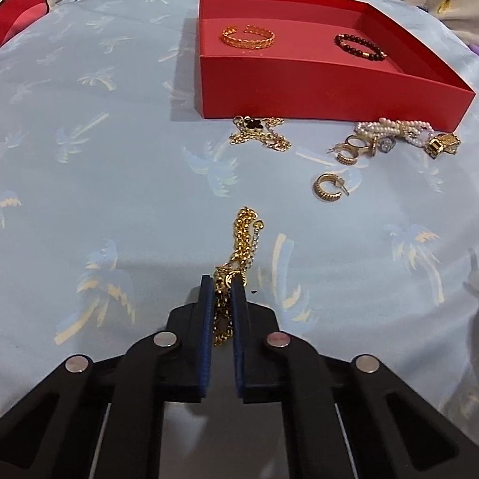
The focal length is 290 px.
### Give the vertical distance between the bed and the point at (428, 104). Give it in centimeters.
Approximately 2.6 cm.

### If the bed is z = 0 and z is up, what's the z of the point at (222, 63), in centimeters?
Approximately 4.5 cm.

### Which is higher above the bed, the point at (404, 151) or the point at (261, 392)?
The point at (261, 392).

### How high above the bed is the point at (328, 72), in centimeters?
Approximately 4.1 cm.

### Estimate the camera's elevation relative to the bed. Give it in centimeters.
Approximately 12.7 cm.

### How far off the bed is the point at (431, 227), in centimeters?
Approximately 0.0 cm.

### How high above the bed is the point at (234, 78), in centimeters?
Approximately 3.4 cm.

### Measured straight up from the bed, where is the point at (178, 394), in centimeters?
Approximately 4.5 cm.

